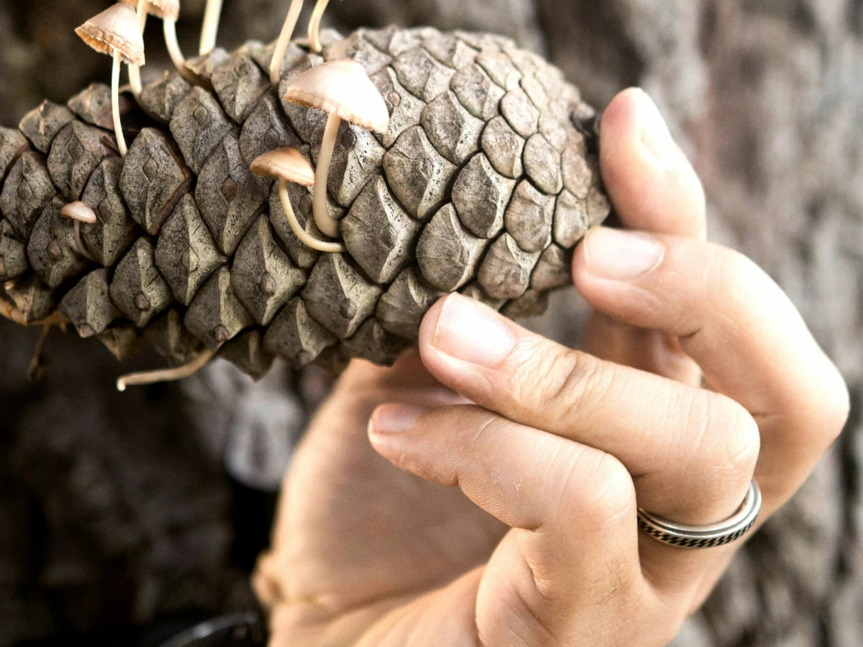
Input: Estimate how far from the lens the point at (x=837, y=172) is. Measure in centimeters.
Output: 28.2 centimeters
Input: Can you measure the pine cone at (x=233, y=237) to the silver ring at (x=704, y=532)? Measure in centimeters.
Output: 9.4 centimeters
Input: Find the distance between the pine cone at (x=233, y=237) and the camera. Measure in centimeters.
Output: 17.0 centimeters
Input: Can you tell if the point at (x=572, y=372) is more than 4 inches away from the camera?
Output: Yes
